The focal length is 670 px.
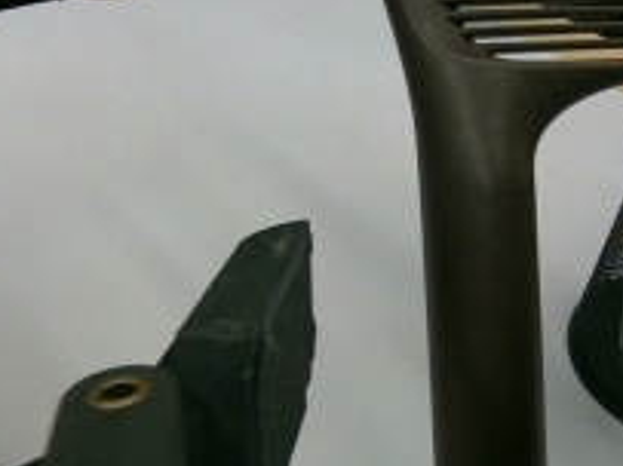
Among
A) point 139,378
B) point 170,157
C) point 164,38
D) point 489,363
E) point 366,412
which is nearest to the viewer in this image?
point 139,378

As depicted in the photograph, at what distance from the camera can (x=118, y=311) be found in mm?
281

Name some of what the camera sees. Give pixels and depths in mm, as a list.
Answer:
- handle (486, 372): 96 mm

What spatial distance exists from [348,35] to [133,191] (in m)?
0.200

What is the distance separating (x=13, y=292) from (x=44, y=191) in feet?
0.208

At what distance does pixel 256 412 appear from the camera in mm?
71

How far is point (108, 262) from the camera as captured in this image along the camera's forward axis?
302 mm

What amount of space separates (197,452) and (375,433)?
0.178m

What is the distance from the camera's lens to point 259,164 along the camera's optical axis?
353mm

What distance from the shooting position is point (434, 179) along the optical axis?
99mm

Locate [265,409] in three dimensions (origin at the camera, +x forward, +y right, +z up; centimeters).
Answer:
(7.3, -0.5, -1.9)

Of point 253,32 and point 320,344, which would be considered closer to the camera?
point 320,344

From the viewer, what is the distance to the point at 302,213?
0.326 m

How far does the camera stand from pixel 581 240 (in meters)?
0.312

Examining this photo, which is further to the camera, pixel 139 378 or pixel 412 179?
pixel 412 179

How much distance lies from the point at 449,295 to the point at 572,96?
3.6 cm

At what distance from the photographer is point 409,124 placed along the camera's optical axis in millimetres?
382

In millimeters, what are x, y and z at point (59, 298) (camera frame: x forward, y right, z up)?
(287, -100, -27)
